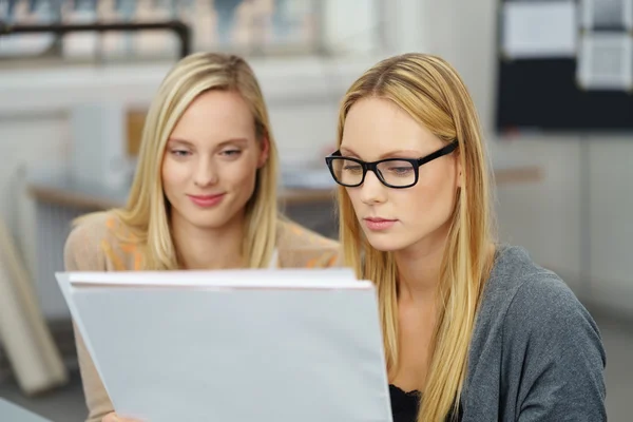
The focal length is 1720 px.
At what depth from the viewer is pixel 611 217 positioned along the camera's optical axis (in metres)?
8.57

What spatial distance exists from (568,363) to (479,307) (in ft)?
0.77

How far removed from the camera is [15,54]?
24.9ft

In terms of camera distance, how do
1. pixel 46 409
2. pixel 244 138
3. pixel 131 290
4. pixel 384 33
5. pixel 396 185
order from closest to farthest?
1. pixel 131 290
2. pixel 396 185
3. pixel 244 138
4. pixel 46 409
5. pixel 384 33

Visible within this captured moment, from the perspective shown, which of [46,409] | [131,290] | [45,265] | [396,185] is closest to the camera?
[131,290]

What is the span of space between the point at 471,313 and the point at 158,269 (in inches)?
37.3

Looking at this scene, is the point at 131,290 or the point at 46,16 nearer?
the point at 131,290

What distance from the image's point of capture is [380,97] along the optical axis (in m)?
2.46

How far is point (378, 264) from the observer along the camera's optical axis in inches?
111

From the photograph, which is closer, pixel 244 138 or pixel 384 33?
pixel 244 138

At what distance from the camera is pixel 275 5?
8.84 m

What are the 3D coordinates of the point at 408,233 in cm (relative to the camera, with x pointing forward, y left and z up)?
(246, -13, -3)

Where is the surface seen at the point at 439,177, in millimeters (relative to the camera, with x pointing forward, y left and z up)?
(2453, -175, 47)

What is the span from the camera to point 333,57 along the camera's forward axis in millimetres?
8940

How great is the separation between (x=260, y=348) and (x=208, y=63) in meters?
1.37

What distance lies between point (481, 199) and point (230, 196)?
0.82 metres

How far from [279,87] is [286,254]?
192 inches

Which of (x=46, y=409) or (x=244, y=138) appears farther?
(x=46, y=409)

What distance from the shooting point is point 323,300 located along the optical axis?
189 cm

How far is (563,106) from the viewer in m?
8.34

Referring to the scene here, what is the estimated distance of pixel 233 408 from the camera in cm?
211

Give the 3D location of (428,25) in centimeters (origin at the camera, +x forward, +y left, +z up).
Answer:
(908, -59, 98)

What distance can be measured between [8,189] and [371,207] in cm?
503
